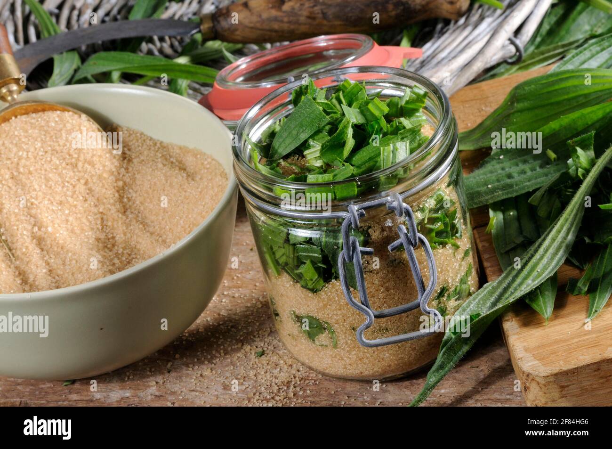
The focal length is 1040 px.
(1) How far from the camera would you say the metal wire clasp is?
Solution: around 39.9 centimetres
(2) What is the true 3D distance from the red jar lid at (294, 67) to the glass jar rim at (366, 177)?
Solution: around 20.4 centimetres
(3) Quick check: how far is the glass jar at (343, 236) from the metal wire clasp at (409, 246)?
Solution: around 2.5 centimetres
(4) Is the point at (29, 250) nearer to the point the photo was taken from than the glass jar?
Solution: no
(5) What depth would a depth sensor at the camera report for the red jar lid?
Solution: around 58.6 centimetres
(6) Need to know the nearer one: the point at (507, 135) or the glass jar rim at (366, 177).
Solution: the glass jar rim at (366, 177)
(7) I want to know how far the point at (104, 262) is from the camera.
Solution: around 45.6 centimetres
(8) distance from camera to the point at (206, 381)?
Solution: around 46.9 centimetres
